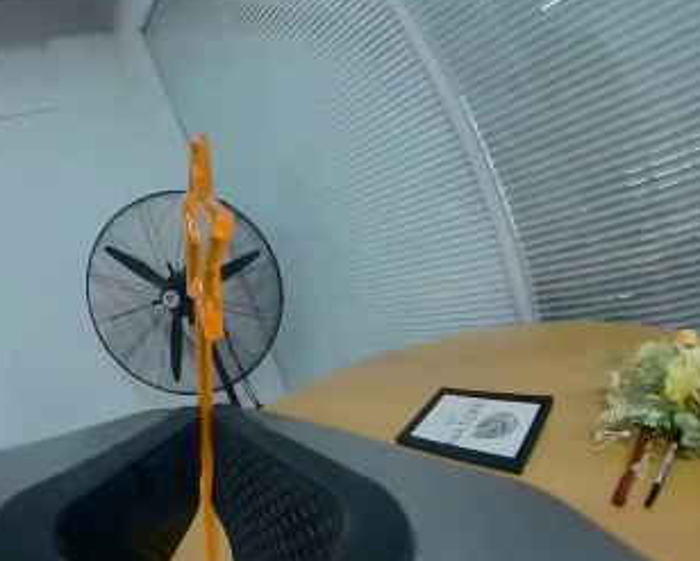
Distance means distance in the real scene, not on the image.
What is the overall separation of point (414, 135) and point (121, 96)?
4.946 ft

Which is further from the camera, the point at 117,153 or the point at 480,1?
the point at 117,153

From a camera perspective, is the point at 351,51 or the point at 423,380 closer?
the point at 423,380

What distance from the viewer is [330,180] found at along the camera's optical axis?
3.504 feet

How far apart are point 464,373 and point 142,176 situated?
60.35 inches

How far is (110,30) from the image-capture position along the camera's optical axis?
1315 mm

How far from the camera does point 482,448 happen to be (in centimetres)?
50.3

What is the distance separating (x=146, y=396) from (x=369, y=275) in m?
1.09

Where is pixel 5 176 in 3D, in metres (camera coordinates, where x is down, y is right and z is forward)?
(-0.433, -1.428, 0.918)

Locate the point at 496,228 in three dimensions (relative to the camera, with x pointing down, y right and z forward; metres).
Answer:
(-0.115, 0.350, 0.851)

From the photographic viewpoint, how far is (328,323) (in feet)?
4.29

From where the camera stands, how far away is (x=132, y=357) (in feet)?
3.67

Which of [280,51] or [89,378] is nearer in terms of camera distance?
[280,51]

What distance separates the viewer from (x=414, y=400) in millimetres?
692

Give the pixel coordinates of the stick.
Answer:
[205, 339]

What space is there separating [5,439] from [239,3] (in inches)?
76.52

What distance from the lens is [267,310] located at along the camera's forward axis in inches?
46.55

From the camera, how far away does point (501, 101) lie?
73.2cm
